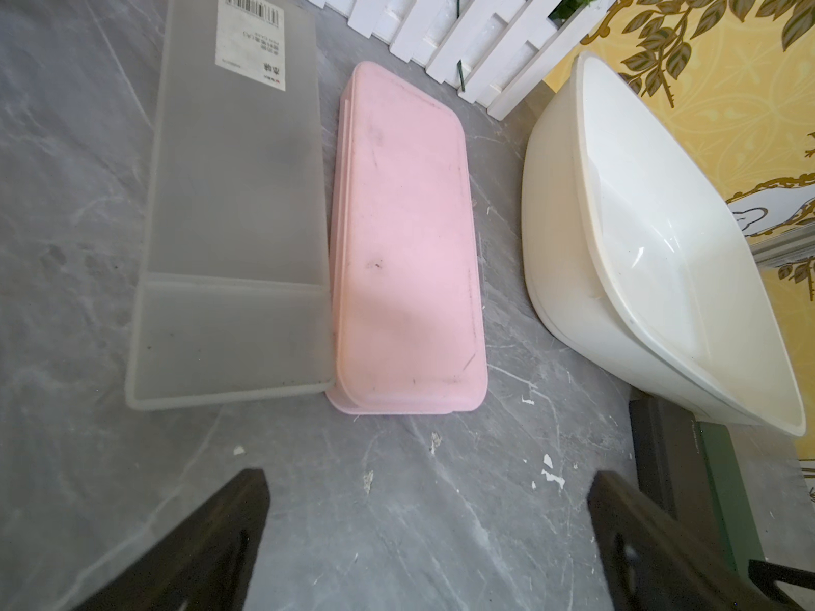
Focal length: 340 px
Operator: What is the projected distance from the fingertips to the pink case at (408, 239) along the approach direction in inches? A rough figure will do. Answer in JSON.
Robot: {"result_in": 5}
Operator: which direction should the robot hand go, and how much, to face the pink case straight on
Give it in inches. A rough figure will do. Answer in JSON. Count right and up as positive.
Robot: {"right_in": 0, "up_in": 1}
